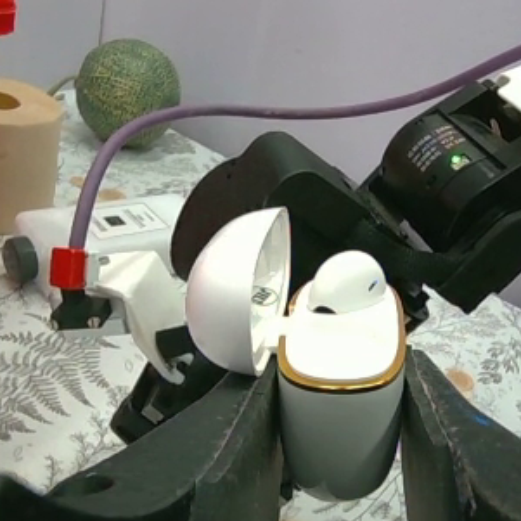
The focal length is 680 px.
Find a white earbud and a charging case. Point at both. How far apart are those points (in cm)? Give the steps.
White earbud: at (348, 283), depth: about 13.7 cm
Charging case: at (340, 360), depth: about 11.6 cm
Difference in the image plane: about 1.3 cm
Depth difference = 13.7 - 11.6 = 2.1 cm
Distance = sqrt(difference in the image plane^2 + depth difference^2) = sqrt(1.3^2 + 2.1^2) = 2.5 cm
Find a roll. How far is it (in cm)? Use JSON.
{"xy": [9, 170], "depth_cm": 56.4}
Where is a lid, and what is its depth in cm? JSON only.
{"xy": [236, 295], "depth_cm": 10.9}
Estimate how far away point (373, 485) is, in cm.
12.3
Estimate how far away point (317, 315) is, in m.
0.13
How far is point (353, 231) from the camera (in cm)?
27.7
